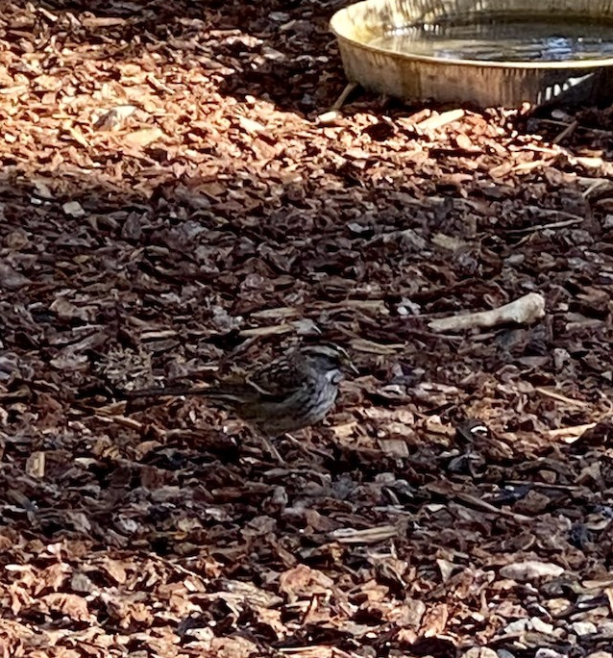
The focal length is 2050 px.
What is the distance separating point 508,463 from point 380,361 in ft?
2.44

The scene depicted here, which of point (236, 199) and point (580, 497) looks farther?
point (236, 199)

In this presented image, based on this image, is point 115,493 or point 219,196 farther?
point 219,196

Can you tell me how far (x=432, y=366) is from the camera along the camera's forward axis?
6530 millimetres

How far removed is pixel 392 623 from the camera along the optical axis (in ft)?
16.7

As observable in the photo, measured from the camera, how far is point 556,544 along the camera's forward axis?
5.49 metres

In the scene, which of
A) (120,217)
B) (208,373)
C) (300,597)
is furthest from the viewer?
(120,217)

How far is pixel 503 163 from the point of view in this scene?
8256mm

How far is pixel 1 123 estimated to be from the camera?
851 cm

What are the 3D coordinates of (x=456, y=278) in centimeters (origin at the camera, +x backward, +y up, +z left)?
(-724, 18, -53)

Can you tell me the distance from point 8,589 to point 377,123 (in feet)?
13.0

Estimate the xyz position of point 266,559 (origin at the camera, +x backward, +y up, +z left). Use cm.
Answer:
(-539, -60, 10)

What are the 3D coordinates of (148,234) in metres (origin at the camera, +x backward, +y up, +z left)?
(-7.56, 0.35, 0.58)

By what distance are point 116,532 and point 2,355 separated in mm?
1204

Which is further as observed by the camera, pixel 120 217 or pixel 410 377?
pixel 120 217

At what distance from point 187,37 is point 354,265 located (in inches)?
104

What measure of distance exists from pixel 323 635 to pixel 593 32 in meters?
5.14

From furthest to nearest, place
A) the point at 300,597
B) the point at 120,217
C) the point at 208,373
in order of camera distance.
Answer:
the point at 120,217, the point at 208,373, the point at 300,597

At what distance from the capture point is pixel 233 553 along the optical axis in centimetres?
540

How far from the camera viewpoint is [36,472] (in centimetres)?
574

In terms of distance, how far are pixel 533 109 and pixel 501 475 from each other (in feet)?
10.3

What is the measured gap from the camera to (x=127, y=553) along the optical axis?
17.6 feet

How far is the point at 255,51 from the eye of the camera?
9.53 metres
